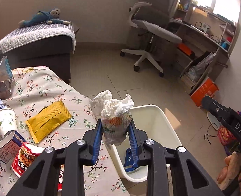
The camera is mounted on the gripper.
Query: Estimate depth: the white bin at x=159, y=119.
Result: 38.0 cm
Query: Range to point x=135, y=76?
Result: 97.5 cm
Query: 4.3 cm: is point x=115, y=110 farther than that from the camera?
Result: Yep
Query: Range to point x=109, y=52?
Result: 119.3 cm
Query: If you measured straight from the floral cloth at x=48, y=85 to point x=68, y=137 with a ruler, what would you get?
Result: 20.5 cm
